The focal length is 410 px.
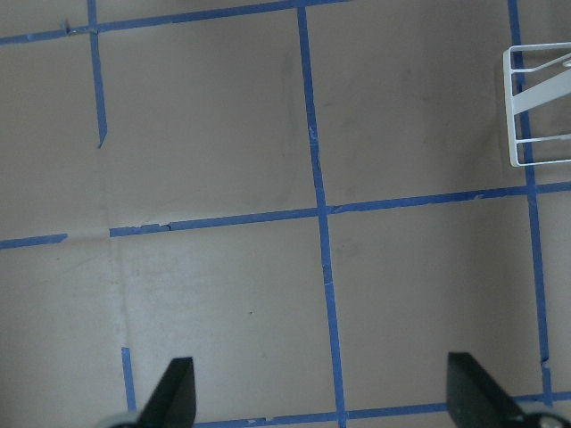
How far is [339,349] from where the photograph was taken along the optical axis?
48.3 cm

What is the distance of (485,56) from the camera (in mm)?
468

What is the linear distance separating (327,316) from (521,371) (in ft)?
0.757

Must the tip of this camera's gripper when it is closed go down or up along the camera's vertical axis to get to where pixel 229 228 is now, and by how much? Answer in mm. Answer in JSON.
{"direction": "up", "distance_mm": 41}

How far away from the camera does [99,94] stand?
485 millimetres

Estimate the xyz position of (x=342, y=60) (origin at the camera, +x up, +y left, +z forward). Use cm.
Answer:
(17.6, -6.3, 47.5)

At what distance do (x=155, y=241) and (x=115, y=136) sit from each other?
0.131 meters

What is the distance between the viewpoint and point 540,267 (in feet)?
1.548

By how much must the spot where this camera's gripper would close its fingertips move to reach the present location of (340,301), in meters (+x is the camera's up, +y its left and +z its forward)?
(-0.044, -0.050, 0.321)

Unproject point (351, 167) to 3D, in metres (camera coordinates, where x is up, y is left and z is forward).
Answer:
(0.054, -0.074, 0.477)

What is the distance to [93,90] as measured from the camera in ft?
1.593

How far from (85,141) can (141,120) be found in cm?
7.1

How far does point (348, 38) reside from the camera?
1.554 ft

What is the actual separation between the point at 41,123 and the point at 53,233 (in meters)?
0.130

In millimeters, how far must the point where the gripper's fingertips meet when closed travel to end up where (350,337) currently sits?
339

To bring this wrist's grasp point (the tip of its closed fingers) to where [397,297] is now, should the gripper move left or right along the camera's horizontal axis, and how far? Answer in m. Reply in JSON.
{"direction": "right", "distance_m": 0.115}

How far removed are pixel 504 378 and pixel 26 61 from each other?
2.201ft

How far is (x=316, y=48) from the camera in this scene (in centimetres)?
47.5

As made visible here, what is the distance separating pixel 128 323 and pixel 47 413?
0.496ft

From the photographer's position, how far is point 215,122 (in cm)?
48.2

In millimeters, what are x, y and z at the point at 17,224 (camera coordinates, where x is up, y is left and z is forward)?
(-12, 322, 493)

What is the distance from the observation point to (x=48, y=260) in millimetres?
493
